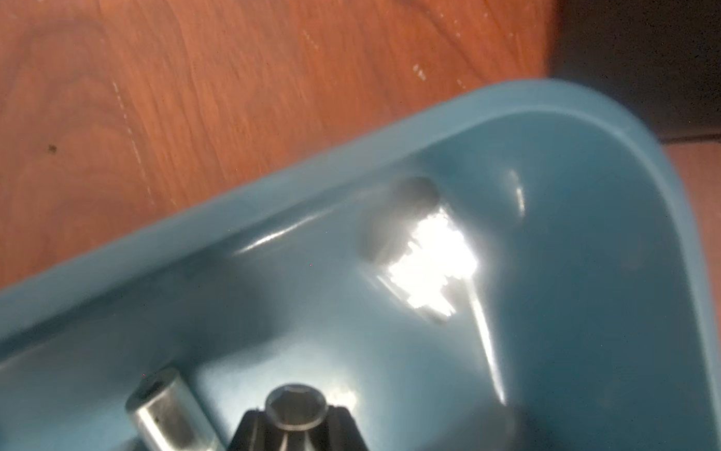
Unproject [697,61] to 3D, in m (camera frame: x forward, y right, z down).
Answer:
(0.110, 0.088, -0.041)

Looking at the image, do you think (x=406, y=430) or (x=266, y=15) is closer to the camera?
(x=266, y=15)

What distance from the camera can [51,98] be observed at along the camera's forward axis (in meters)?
0.086

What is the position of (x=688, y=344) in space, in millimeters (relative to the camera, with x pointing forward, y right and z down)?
(96, 74, 25)

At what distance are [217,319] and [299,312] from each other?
0.093 feet

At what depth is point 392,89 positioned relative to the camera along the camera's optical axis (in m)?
0.129

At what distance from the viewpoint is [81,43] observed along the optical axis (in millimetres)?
88

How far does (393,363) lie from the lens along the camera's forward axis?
0.456 ft

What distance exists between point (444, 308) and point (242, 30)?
4.72 inches

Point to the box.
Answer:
(184, 218)

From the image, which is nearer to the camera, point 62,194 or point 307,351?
point 62,194

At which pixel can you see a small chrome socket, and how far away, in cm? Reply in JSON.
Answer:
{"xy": [296, 407], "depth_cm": 8.2}

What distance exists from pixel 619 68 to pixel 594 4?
0.025 meters

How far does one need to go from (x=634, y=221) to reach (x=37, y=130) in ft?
0.512

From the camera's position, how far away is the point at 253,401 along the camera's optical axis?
11.8 centimetres

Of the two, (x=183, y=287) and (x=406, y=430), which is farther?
(x=406, y=430)

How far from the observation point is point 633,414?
11.6cm

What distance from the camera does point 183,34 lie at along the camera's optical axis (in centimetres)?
9.9

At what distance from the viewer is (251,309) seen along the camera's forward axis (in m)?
0.115
